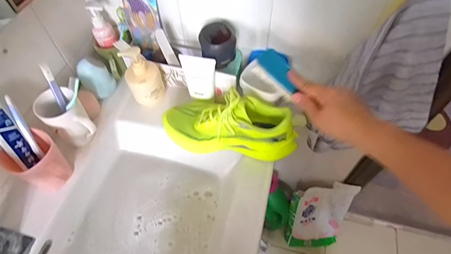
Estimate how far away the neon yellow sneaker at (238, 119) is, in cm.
57.9
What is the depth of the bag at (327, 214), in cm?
115.2
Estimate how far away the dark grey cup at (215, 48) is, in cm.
59.6
